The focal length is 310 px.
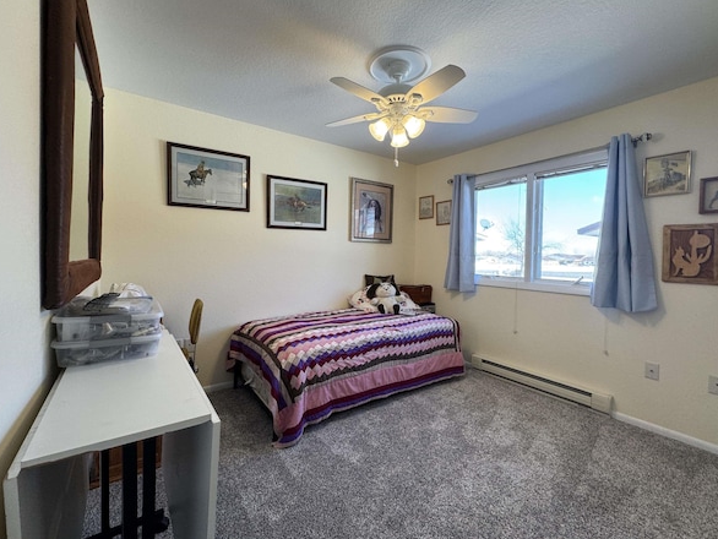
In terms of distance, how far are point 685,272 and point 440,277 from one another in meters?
2.11

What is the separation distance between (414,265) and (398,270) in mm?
271

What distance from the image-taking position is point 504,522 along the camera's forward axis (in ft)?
4.87

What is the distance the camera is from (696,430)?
213cm

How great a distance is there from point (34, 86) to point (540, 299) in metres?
3.42

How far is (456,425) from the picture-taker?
2279 mm

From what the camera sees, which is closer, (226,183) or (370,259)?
(226,183)

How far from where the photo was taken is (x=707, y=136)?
2.05 m

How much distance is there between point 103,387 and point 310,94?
218cm

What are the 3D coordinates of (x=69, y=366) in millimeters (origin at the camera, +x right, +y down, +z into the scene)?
(-1052, 351, 1119)

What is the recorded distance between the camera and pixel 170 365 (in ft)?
3.90

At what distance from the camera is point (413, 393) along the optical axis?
2.77m

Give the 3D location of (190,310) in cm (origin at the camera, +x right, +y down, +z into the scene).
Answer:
(-145, 35, 266)

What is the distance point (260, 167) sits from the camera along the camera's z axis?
294 centimetres

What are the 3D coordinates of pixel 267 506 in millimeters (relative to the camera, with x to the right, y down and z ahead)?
(-446, 1151, 1535)

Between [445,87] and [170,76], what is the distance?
1839 mm

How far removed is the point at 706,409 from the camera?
210cm

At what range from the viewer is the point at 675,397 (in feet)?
7.26

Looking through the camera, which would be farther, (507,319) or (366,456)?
(507,319)

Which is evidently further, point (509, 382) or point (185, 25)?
point (509, 382)

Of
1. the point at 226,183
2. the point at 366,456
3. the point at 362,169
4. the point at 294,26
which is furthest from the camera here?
the point at 362,169

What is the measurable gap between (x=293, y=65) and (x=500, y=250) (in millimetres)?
2602

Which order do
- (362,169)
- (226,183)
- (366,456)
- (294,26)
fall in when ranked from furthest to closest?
(362,169), (226,183), (366,456), (294,26)
